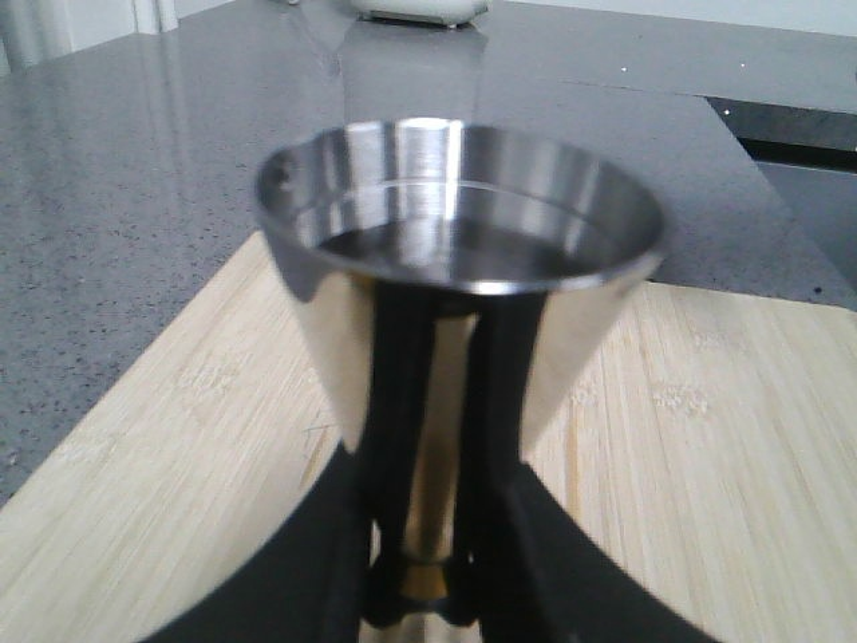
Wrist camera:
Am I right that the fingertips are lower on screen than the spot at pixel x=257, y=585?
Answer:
no
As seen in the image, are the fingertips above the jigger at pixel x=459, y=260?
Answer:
no
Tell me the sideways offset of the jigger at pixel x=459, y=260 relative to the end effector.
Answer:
0.005 metres right
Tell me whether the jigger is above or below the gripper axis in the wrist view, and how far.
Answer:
0.043 metres up
